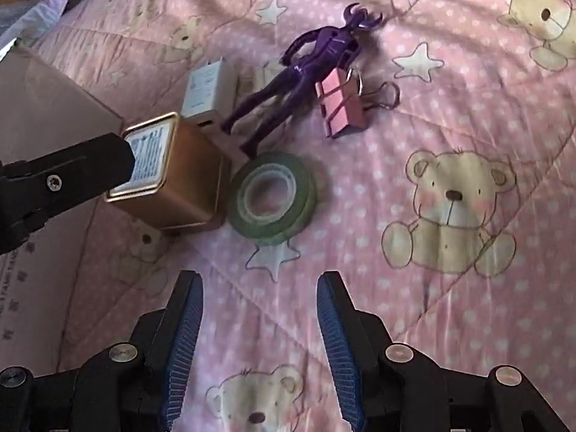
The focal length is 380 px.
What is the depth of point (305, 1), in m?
0.25
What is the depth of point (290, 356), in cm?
15.5
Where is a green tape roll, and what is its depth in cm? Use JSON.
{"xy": [266, 226], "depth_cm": 18.8}
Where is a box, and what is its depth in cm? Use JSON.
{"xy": [2, 314], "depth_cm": 19.6}
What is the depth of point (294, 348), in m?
0.16
